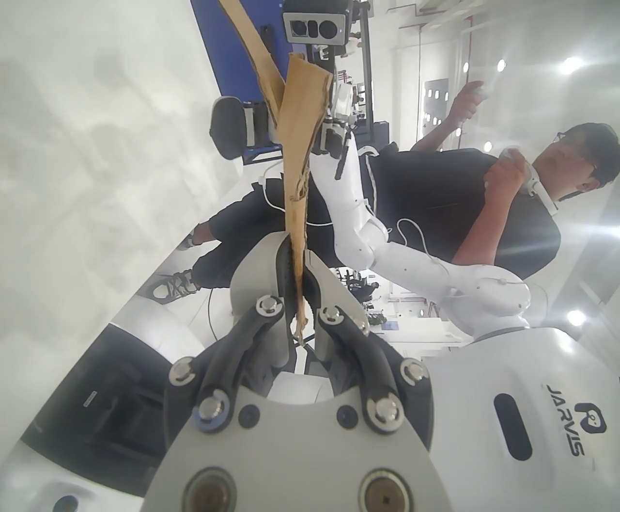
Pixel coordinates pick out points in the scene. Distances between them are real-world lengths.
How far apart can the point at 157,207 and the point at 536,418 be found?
1.743 ft

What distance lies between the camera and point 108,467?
19.72 inches

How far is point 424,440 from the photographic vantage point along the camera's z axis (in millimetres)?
58

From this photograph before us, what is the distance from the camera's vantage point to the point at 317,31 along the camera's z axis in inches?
8.62

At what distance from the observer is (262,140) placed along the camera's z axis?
0.263m

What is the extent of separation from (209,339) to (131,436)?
33.76 inches

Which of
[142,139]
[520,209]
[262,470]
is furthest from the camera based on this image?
[520,209]

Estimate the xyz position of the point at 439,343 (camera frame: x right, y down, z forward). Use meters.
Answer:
(3.270, 2.048, 5.351)

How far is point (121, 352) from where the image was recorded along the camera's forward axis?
62.6 centimetres

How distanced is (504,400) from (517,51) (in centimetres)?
656.5

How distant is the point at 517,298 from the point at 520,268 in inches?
15.56

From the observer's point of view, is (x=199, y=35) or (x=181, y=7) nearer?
(x=181, y=7)

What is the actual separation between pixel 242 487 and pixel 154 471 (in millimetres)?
820

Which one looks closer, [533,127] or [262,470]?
[262,470]

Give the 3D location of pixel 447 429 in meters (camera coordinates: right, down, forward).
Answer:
(0.183, 0.217, 0.274)

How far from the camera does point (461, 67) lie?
5038 millimetres

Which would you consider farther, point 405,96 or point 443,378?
point 405,96

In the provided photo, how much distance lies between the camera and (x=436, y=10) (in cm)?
478.3

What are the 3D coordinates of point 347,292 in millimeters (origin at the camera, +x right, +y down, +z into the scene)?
(21, 16, 105)

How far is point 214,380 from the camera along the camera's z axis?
0.066 m

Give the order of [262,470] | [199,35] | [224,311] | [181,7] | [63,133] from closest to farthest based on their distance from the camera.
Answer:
[262,470] → [63,133] → [181,7] → [199,35] → [224,311]

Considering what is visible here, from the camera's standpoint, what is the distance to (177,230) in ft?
1.159

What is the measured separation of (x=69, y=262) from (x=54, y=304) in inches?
1.60
